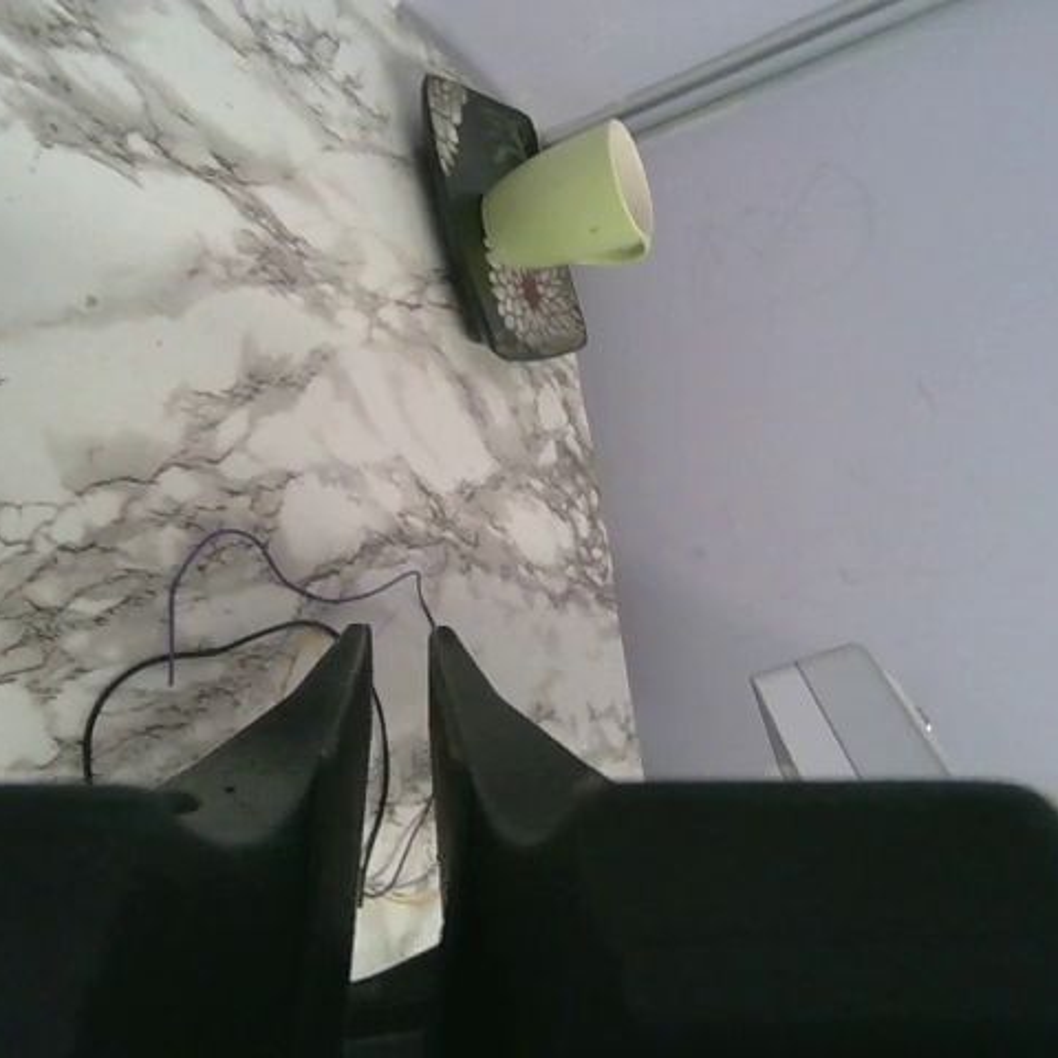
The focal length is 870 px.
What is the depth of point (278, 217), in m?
0.439
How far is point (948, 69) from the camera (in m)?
0.687
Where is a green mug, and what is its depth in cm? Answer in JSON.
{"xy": [574, 208], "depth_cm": 58.2}
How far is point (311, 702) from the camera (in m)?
0.107
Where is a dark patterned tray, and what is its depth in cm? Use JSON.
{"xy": [521, 309], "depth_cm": 65.8}
